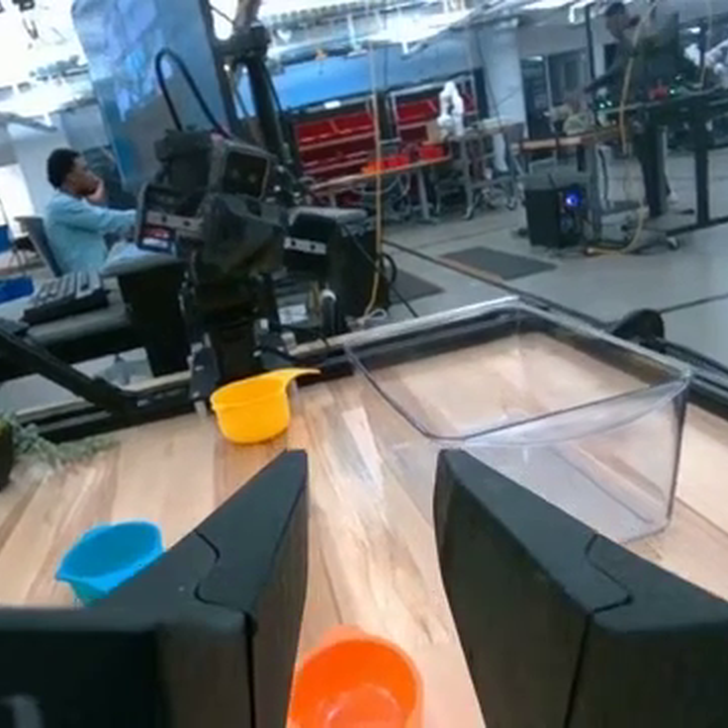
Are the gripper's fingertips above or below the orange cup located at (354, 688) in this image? above
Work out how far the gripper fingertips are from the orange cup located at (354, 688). 23cm
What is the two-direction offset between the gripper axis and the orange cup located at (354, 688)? 1cm to the right and 19cm down
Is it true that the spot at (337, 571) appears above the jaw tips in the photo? no
